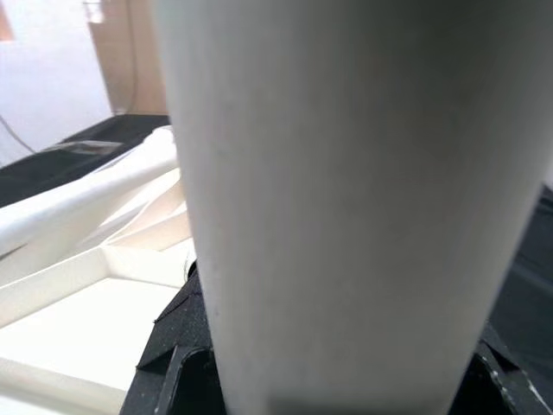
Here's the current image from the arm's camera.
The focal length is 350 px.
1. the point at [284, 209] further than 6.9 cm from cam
no
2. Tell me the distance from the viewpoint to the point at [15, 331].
24.8 cm
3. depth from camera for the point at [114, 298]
27.8 cm
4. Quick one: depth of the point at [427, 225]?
4.5 cm
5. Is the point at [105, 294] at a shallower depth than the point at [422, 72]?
no
